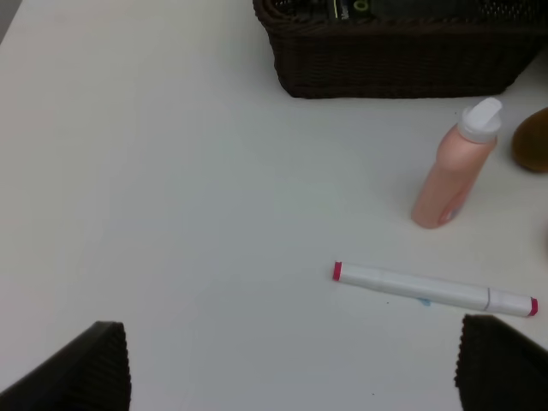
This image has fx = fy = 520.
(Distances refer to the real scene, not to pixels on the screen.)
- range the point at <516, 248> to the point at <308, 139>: 21.6 cm.
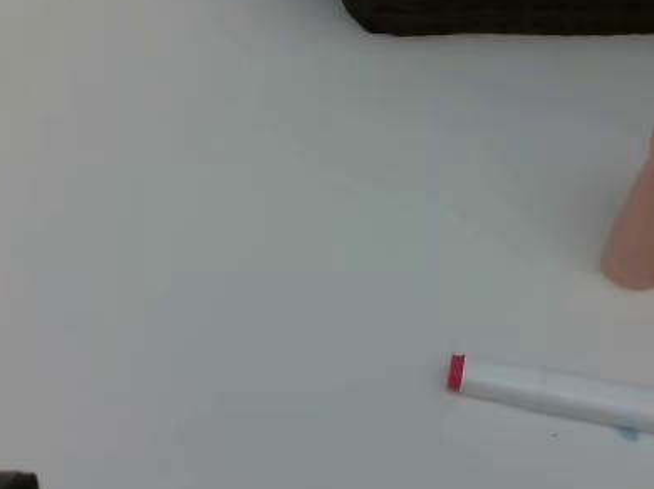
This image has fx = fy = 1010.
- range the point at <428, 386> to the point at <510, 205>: 11.1 cm.
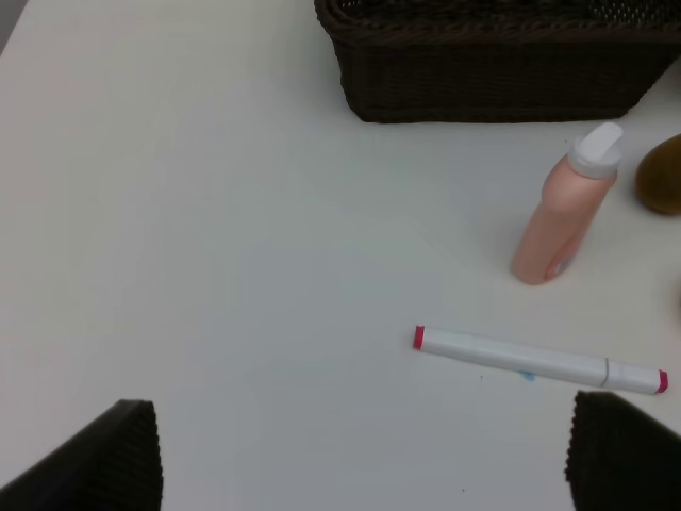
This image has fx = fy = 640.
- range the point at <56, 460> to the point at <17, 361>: 36.0 cm.
